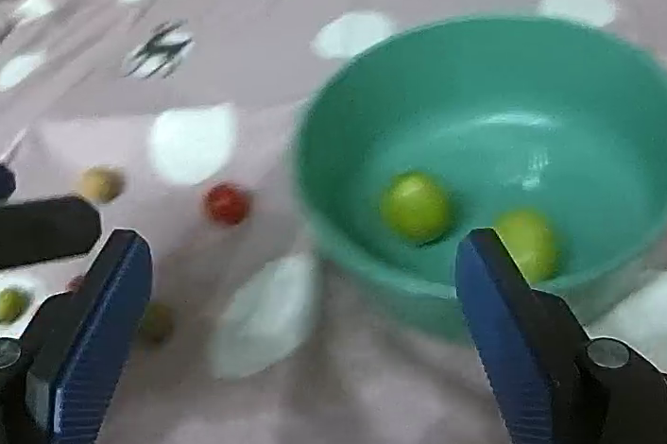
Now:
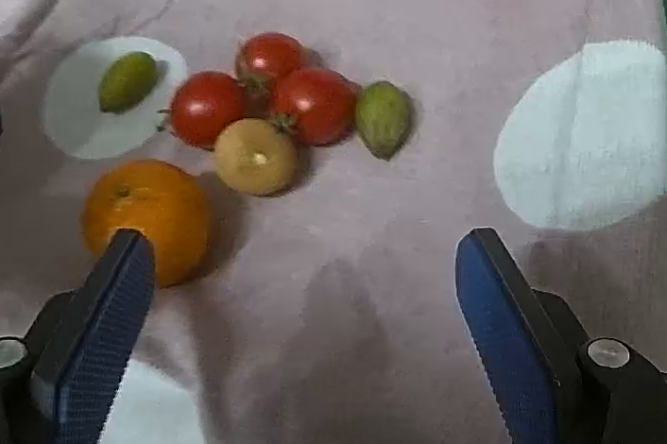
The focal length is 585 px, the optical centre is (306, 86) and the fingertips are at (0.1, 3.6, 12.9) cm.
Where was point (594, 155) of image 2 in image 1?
[263, 334]
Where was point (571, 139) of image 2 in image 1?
[253, 324]
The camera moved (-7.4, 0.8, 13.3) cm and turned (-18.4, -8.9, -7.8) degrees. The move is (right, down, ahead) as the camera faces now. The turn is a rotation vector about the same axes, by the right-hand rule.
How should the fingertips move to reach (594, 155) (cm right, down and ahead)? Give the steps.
Match in image 1: (263, 334)
Lens distortion: too large to triangulate
Depth ~ 15.7 cm
Right of the camera ~ 8.5 cm
Down from the camera ~ 2.0 cm
From the fingertips = (right, down, depth) - fingertips = (8.5, 2.0, 15.7) - (0.1, 3.6, 12.9) = (8.4, -1.6, 2.8) cm
Would the fingertips close on that exact spot? no
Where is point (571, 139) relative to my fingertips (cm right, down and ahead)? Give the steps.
Match in image 1: (253, 324)
Lens distortion: too large to triangulate
Depth ~ 16.6 cm
Right of the camera ~ 8.1 cm
Down from the camera ~ 1.6 cm
From the fingertips = (right, down, depth) - fingertips = (8.1, 1.6, 16.6) - (0.1, 3.6, 12.9) = (8.0, -2.0, 3.7) cm
Would the fingertips close on that exact spot? no
